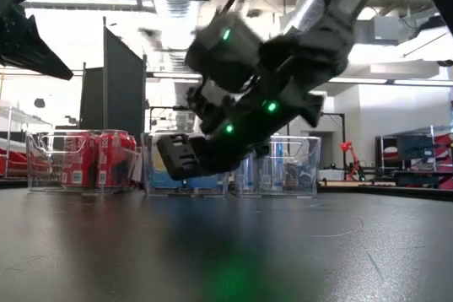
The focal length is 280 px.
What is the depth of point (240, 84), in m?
0.298
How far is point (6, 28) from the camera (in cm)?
29.6
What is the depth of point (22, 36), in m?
0.313
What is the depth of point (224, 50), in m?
0.281
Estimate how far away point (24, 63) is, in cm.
32.9
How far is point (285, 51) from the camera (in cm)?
27.9
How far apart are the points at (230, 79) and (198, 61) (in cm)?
4.2
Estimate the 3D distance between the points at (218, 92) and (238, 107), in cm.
7.9
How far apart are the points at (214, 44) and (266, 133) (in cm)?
11.3
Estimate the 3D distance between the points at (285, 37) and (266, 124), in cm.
9.0
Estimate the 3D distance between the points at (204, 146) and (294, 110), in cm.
11.8
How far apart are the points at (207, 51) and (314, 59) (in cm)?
10.9
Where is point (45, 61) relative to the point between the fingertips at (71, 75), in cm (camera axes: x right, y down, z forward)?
-2.0, -1.0, -2.9
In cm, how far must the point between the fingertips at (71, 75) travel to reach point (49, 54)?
3.7
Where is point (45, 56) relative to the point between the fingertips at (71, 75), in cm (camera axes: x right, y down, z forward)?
-1.8, -1.6, -2.9
